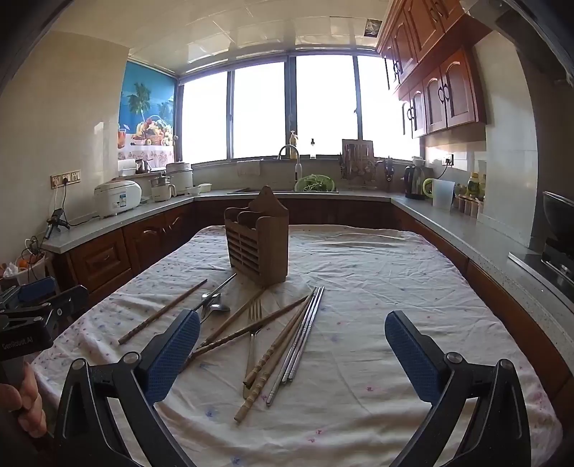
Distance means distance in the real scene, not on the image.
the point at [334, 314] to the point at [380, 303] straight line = 8.9cm.
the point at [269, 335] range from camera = 29.4cm.
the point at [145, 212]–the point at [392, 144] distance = 210.6cm.
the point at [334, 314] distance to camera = 33.6cm.
